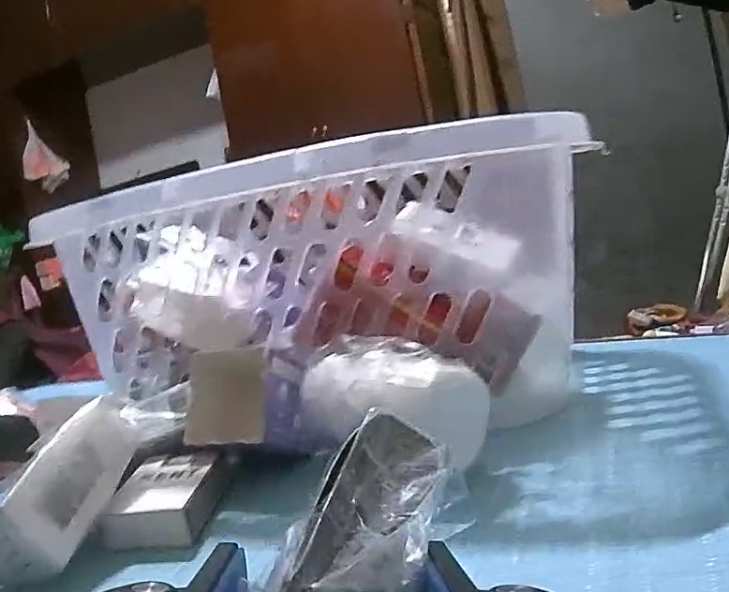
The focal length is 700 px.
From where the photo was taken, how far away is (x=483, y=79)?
269.7cm

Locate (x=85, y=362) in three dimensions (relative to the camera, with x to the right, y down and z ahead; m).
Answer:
(-0.497, 0.111, 1.175)

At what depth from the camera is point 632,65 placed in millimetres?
2457

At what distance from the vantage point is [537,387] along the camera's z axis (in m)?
0.29

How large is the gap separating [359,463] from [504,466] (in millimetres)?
138

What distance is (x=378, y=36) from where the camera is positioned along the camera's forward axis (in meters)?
2.42

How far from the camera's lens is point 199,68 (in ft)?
10.34

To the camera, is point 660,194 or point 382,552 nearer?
point 382,552

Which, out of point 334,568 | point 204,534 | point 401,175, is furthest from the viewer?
point 401,175

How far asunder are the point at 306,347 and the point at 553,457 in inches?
4.65

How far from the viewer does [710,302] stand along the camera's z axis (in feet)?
5.61

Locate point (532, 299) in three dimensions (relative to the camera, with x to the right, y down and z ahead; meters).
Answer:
(0.069, 0.000, 0.284)

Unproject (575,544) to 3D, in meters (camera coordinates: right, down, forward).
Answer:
(0.064, 0.073, 0.193)

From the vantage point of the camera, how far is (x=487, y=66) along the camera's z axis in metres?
2.71

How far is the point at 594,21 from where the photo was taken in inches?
96.86

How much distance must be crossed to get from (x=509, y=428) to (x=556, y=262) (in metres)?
0.07

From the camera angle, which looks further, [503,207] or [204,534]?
[503,207]

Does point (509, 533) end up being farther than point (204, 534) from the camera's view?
No

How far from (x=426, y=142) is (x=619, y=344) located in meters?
0.21

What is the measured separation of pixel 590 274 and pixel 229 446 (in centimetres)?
256.3

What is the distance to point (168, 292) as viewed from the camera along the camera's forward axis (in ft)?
1.06

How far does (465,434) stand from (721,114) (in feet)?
8.70

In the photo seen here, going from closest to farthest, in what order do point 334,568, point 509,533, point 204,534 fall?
point 334,568, point 509,533, point 204,534
